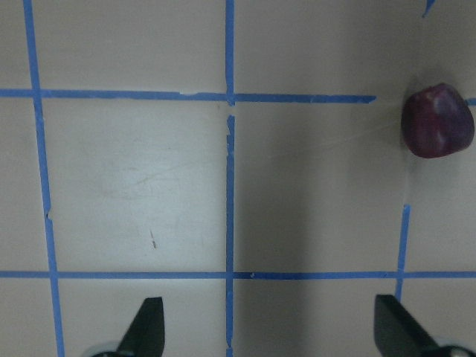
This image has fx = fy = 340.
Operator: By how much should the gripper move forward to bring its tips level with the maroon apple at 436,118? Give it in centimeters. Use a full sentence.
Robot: The axial distance from the jaws to the maroon apple at 436,118 is 24.0 centimeters.
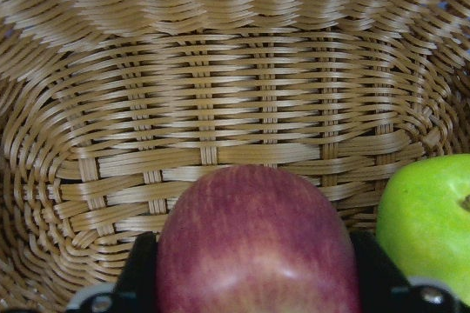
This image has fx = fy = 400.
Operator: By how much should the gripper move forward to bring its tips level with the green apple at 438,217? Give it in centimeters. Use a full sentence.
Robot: The axial distance from the jaws to the green apple at 438,217 is 1.8 centimeters.
